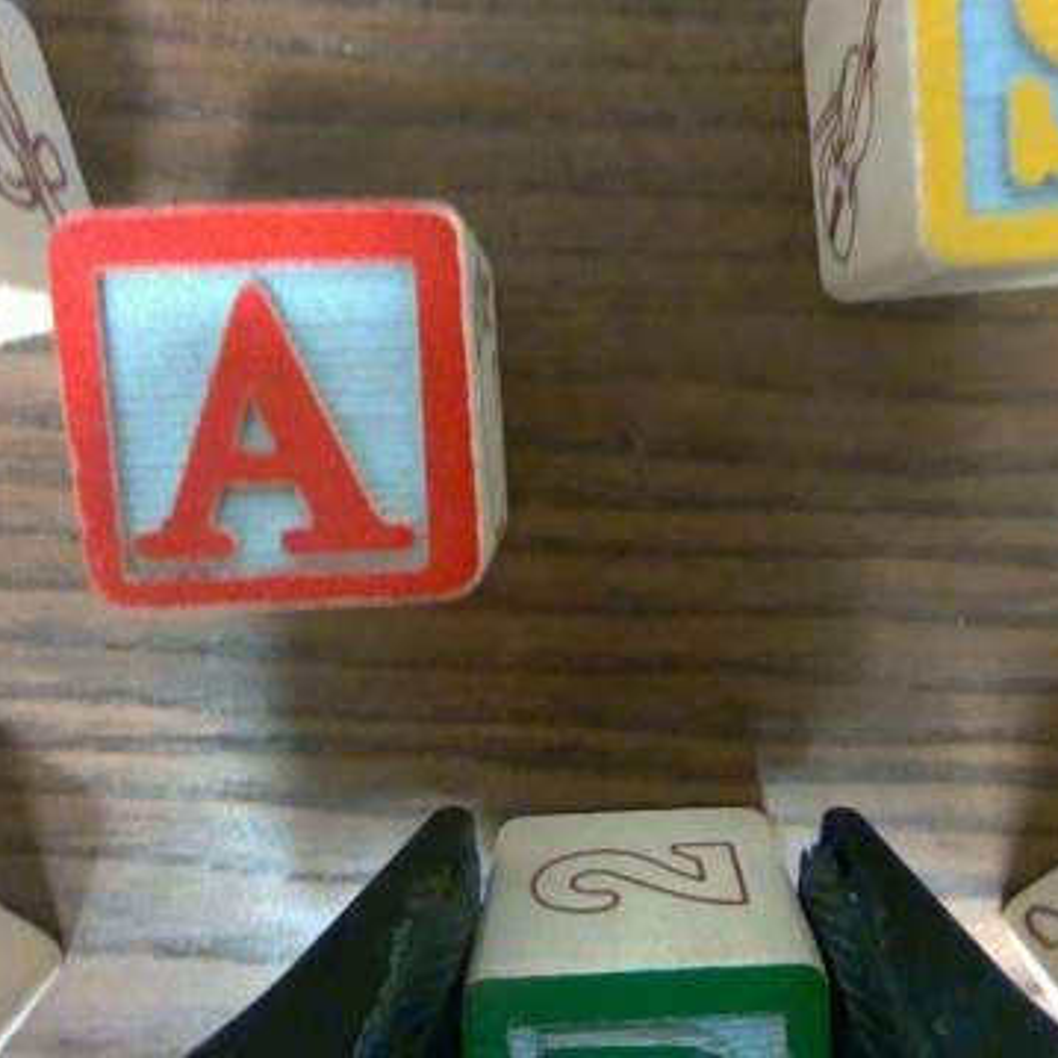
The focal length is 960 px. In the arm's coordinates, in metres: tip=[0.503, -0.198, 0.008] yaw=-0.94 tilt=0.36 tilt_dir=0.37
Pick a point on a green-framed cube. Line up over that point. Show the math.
Green-framed cube: at (640, 912)
Where the gripper would land: (622, 867)
Gap right in the picture: about 0.000 m
Gap up in the picture: about 0.003 m
Picture right, in the arm's axes = (cos(yaw), sin(yaw)) = (cos(-0.94), sin(-0.94)) = (0.590, -0.808)
Picture up, in the arm's axes = (-sin(yaw), cos(yaw)) = (0.808, 0.590)
Move = gap right * picture right + gap up * picture up = 0.000 * (0.590, -0.808) + 0.003 * (0.808, 0.590) = (0.002, 0.002) m
Goal = tip + move = (0.503, -0.198) + (0.002, 0.002) = (0.505, -0.196) m
Distance to move = sqrt(0.002^2 + 0.002^2) = 0.003 m
Lined up before the move (within 0.02 m)? 0.003 < 0.02, so yes
